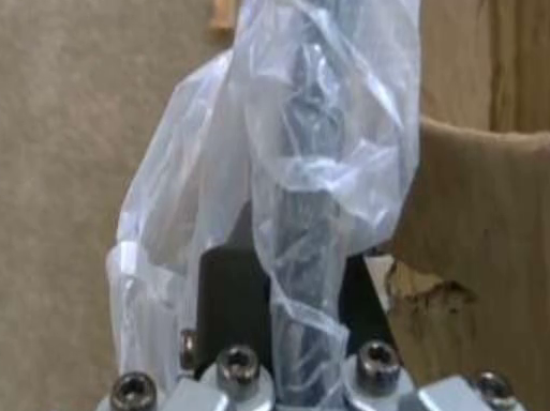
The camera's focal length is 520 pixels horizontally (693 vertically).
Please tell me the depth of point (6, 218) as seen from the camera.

about 14.7 inches

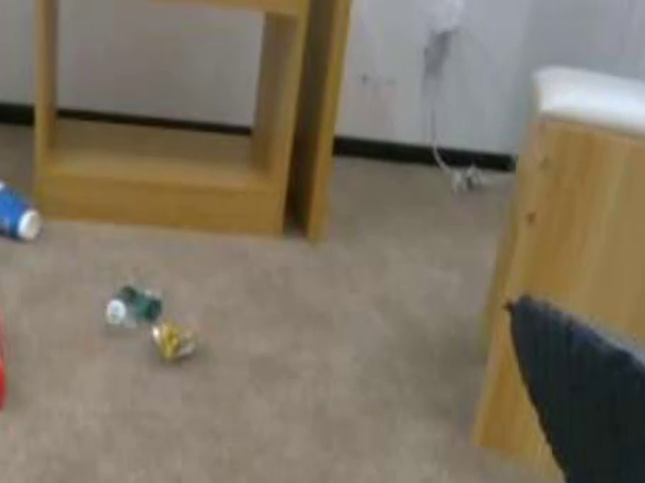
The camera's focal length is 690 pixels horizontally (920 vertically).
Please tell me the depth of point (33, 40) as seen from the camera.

about 76.4 inches

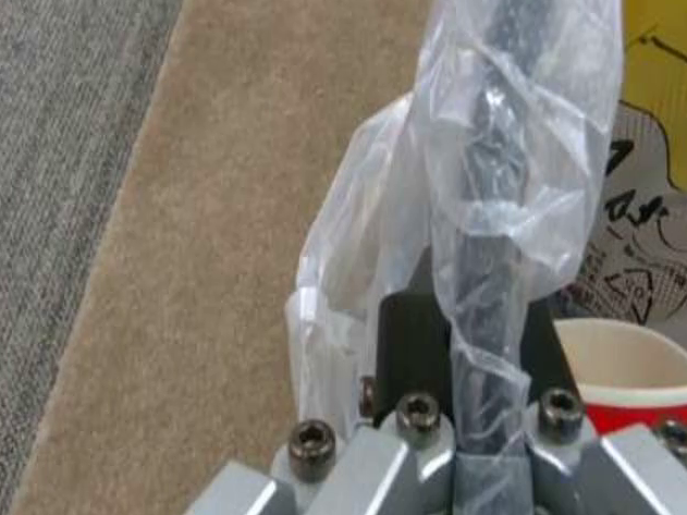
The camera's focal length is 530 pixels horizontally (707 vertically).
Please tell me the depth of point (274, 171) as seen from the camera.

about 17.8 inches

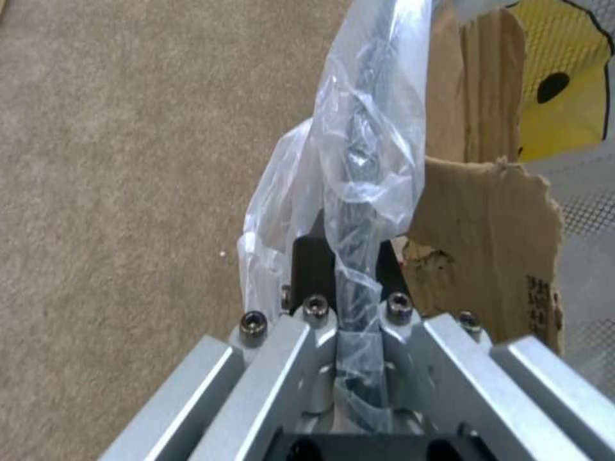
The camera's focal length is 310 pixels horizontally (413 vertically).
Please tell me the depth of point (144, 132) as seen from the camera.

about 16.3 inches

